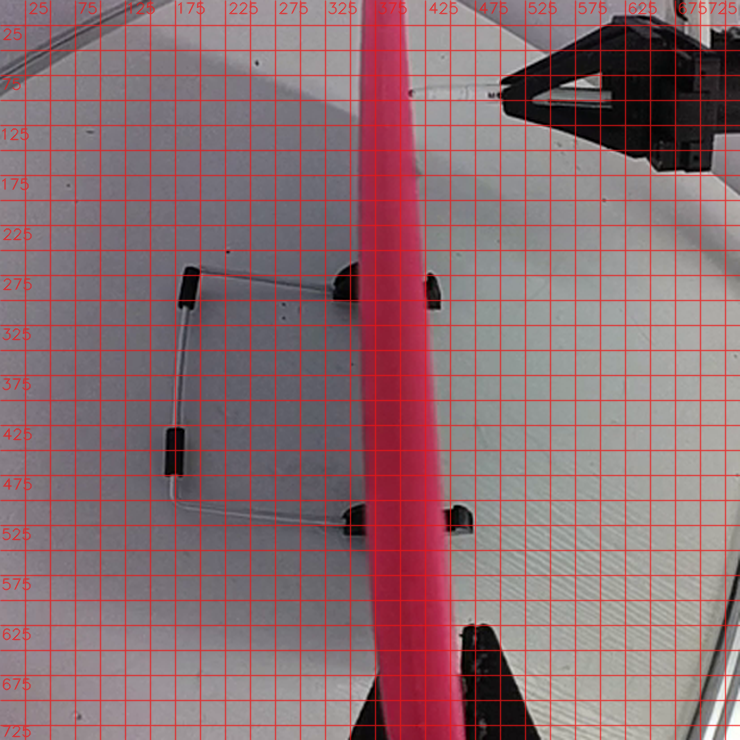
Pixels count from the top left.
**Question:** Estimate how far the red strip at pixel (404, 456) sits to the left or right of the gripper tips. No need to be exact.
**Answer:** 5 mm left

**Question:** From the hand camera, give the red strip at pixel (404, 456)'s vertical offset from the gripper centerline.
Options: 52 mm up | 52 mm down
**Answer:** 52 mm up

